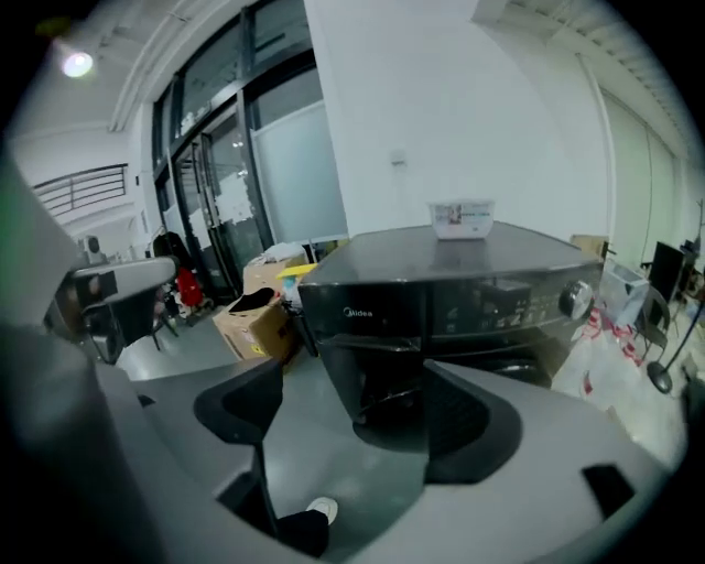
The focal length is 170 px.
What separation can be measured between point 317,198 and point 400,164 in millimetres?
736

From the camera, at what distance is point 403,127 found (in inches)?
28.60

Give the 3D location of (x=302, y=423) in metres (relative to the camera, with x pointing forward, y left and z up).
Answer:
(0.719, 0.285, -0.792)

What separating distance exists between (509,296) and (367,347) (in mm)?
231

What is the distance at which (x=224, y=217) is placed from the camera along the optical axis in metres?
1.54

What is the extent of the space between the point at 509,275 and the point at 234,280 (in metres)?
2.45

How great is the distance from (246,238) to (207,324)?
4.339ft

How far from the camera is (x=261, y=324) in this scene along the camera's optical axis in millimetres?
904

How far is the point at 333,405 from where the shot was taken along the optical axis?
0.81m

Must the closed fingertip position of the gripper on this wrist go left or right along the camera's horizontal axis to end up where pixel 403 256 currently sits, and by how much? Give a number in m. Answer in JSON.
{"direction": "right", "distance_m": 0.101}

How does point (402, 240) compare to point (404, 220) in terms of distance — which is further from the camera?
point (404, 220)

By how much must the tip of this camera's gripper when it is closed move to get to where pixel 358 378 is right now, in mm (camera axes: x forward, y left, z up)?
(215, -16, -158)

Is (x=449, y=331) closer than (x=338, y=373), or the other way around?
(x=449, y=331)

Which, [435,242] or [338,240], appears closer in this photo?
[435,242]

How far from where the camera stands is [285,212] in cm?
140.5

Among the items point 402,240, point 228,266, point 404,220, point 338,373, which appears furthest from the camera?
point 228,266

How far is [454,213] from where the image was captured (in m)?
0.32

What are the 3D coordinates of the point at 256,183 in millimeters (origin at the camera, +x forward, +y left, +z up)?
(1286, 910, 887)

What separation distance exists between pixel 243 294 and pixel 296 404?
94.0cm

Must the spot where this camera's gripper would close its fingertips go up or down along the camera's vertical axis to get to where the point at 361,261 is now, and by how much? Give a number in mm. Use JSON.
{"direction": "up", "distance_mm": 86}

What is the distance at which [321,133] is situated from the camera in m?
1.05

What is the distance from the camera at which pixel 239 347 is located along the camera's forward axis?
98.5 centimetres

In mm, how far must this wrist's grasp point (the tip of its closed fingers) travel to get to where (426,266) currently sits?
194

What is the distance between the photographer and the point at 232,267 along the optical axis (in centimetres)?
180.1

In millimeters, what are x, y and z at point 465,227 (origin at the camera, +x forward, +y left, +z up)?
(326, -250, 116)

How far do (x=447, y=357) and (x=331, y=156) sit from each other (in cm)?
143.8

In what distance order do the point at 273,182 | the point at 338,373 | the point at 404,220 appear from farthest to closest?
the point at 273,182 → the point at 404,220 → the point at 338,373
